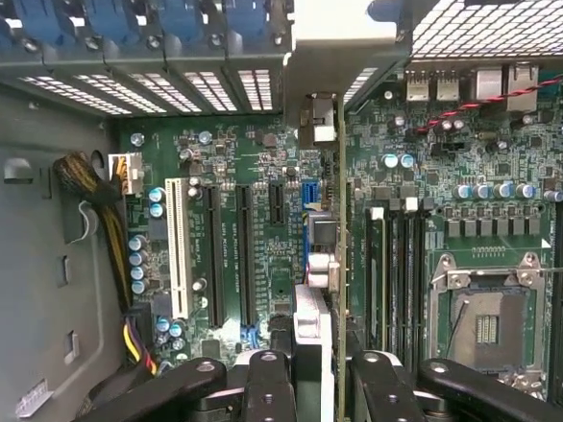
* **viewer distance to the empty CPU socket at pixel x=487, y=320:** 0.24 m
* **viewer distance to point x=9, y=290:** 0.15 m
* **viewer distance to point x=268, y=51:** 0.13 m
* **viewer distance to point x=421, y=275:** 0.24 m
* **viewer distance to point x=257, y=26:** 0.12 m
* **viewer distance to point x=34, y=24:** 0.12 m
